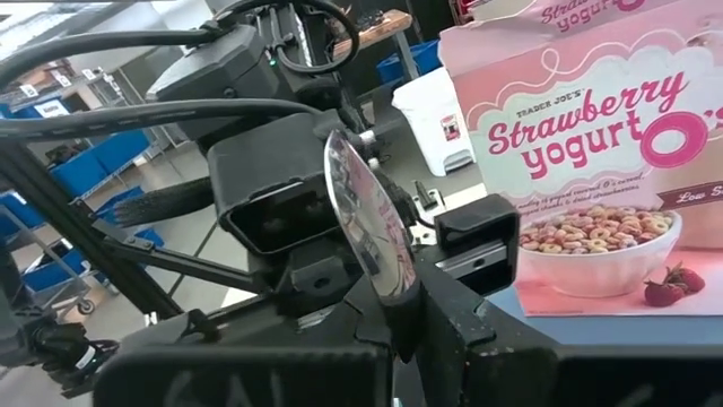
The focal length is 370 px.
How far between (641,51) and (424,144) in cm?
200.8

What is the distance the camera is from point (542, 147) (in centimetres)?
27.9

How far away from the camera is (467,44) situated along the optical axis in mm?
248

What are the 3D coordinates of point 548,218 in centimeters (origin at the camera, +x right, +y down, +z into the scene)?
(16.0, 1.1, 31.4)

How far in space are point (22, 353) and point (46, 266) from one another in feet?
10.184

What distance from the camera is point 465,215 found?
0.176 metres

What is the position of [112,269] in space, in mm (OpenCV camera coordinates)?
(-333, 85, 482)

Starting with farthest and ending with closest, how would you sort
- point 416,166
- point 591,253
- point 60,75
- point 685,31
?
point 60,75, point 416,166, point 591,253, point 685,31

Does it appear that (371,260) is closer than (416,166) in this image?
Yes

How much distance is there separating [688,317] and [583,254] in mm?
109

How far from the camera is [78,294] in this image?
120.40 inches

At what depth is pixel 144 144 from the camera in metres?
4.028

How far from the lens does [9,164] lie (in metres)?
0.409

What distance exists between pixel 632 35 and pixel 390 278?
243 millimetres

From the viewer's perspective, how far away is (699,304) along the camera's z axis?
1.013 feet

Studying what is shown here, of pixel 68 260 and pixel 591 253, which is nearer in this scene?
pixel 591 253

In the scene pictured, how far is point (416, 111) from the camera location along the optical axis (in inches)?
82.13
